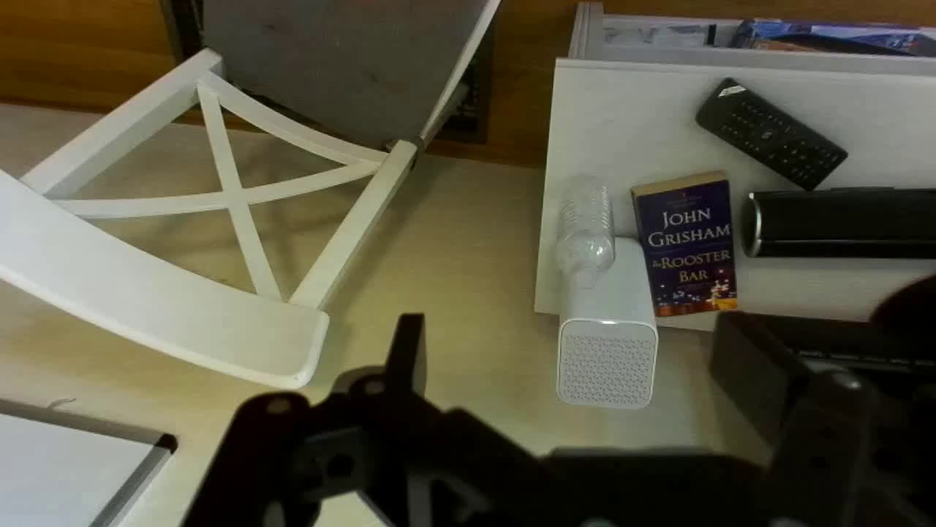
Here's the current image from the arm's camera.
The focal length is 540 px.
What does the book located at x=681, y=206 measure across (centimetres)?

About 10.5 cm across.

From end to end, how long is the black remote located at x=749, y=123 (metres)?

Probably 0.165 m.

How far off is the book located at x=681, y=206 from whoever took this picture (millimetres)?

Maybe 645 mm.

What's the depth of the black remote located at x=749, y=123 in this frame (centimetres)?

It's roughly 58.1 cm from the lens.

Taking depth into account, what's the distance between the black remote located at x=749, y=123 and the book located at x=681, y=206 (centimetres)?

Looks like 11.5 cm.

